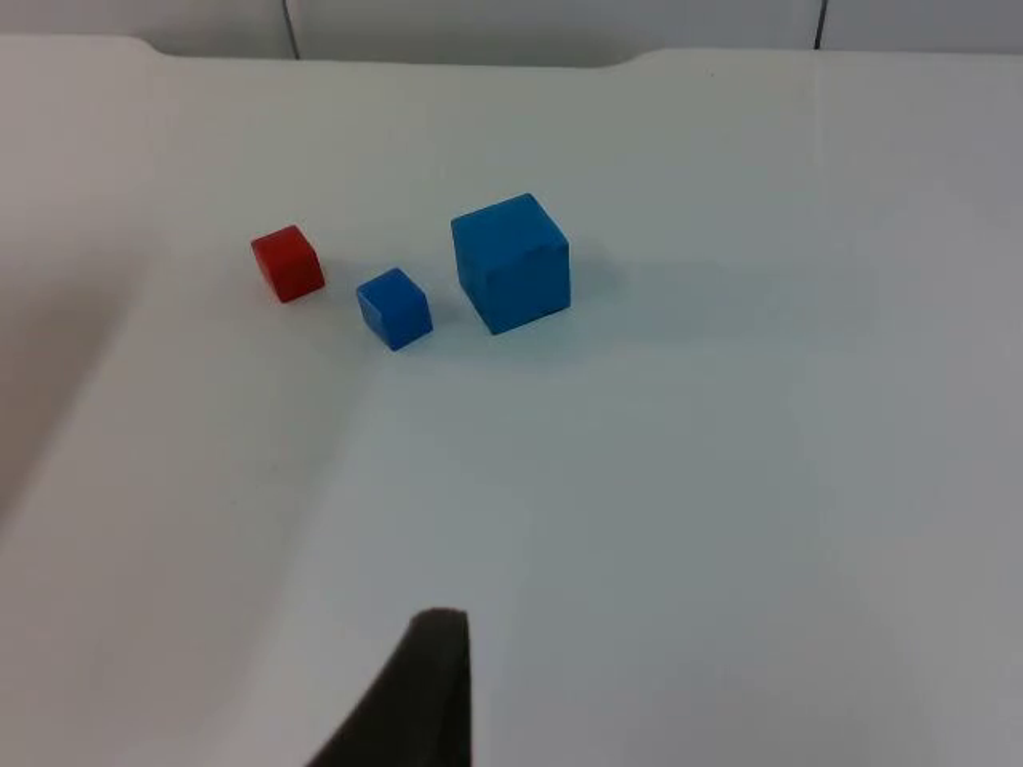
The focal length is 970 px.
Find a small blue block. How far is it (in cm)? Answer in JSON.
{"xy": [392, 302], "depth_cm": 52.9}
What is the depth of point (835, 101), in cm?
67.0
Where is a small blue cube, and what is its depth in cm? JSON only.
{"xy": [509, 246], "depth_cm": 51.9}
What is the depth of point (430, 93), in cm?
71.0
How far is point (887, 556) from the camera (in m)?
0.44
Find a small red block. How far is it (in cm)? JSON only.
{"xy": [285, 256], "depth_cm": 56.0}
